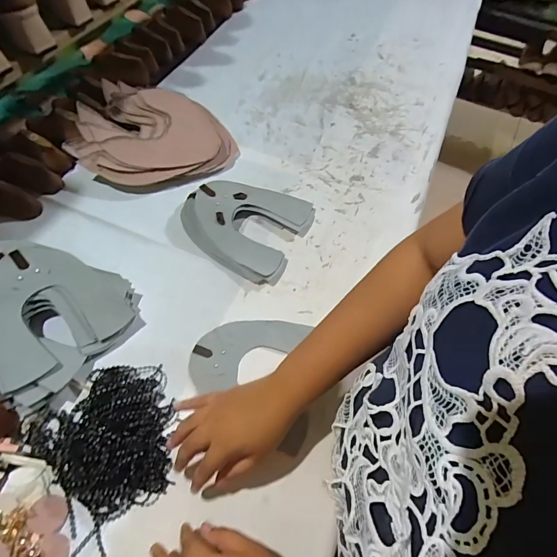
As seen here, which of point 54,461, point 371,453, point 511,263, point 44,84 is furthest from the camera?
point 44,84

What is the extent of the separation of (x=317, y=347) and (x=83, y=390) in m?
0.30

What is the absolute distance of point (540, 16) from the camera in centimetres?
124.5

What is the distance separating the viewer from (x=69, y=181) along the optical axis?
0.63m

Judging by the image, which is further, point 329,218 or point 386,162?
point 386,162

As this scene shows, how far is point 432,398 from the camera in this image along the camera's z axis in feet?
0.62

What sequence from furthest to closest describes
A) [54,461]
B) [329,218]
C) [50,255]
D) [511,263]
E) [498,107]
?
[498,107]
[329,218]
[50,255]
[54,461]
[511,263]

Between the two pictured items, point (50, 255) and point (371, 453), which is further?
point (50, 255)

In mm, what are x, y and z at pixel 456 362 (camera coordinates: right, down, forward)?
(89, 42, 180)

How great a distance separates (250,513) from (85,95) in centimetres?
69.1

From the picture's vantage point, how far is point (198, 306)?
519 mm

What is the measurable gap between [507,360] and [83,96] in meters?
0.74

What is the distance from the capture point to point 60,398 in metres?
0.45

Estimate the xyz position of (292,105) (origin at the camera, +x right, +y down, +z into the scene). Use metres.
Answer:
(0.029, -0.349, 0.736)

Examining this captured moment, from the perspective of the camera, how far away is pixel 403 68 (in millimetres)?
823

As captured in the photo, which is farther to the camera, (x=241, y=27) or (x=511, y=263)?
(x=241, y=27)

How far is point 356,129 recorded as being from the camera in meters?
0.71

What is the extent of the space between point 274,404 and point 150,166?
43.1 centimetres

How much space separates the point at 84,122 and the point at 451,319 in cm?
66.4

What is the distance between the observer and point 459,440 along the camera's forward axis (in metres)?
0.17

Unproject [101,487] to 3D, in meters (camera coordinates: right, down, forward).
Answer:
(-0.182, 0.216, 0.390)

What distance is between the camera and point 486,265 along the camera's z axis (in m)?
0.19

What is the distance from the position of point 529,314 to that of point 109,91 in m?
0.75
